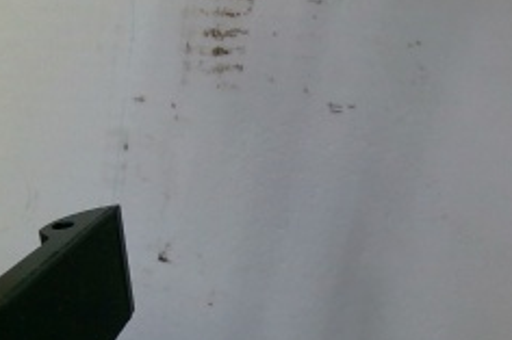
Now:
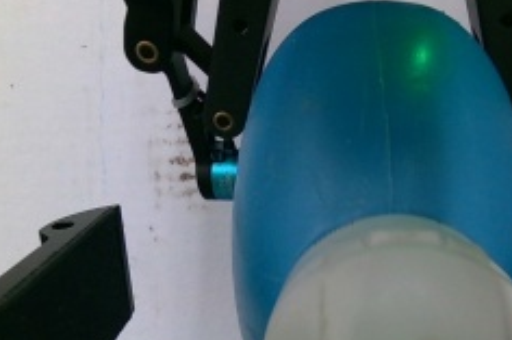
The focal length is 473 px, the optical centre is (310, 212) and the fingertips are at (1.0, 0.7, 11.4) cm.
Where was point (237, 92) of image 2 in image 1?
out of view
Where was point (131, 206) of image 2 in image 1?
[155, 80]
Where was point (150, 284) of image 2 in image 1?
[163, 167]
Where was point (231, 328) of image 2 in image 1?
[242, 226]
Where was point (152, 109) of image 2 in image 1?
out of view
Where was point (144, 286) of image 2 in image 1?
[156, 171]
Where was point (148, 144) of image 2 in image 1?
[183, 12]
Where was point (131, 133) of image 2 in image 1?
out of view
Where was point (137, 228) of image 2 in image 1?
[158, 105]
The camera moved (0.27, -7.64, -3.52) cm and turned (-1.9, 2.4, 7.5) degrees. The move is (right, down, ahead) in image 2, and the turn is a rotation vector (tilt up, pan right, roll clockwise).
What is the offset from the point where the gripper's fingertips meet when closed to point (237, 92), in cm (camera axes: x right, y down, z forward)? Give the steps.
Match in image 1: out of view, so can't triangulate
Depth ≈ 12.2 cm
Right of the camera = (x - centre x) × depth / focal length = (237 - 310) × 12.2 / 473 = -1.9 cm
Down from the camera = (y - centre y) × depth / focal length = (92 - 212) × 12.2 / 473 = -3.1 cm
Offset = (right, down, depth) - fingertips = (-1.9, -3.1, 12.2) - (1.0, 0.7, 11.4) = (-2.9, -3.8, 0.8) cm
Between the fingers? no
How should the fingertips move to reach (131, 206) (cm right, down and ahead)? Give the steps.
Match in image 1: (155, 80)
Lens distortion: small
Without the rotation = (155, 80) rotated by (1.9, -2.4, -7.5) degrees = (114, 84)
Shift in y = 84 - 206 = -122 px
Pixels from centre = 84 - 212 = -128 px
Depth = (focal length × move down - pixels from centre × move ahead) / shift = (473 × (-7.64) - (-128) × (-3.52)) / (-122) = (-3613.72 - 450.56) / (-122) = -4064.28 / (-122) = 33.3 cm
Right of the camera = (x - centre x) × depth / focal length = (131 - 310) × 33.3 / 473 = -12.6 cm
Down from the camera = (y - centre y) × depth / focal length = (206 - 212) × 33.3 / 473 = -0.4 cm
Offset = (right, down, depth) - fingertips = (-12.6, -0.4, 33.3) - (1.0, 0.7, 11.4) = (-13.6, -1.1, 21.9) cm
Between the fingers? no
